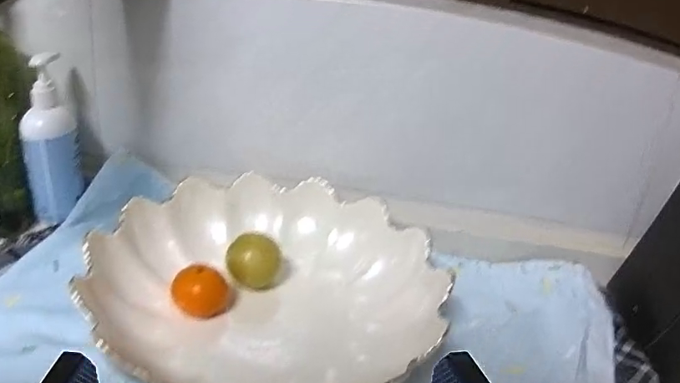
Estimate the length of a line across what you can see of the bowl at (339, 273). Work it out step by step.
Physical size ≈ 26.6 cm
Edges: (73, 282), (440, 312)
Size in pixels = √((440 − 73)² + (312 − 282)²) = 368 px
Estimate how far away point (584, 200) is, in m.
0.452
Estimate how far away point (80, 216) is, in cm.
51.8
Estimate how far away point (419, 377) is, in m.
0.367
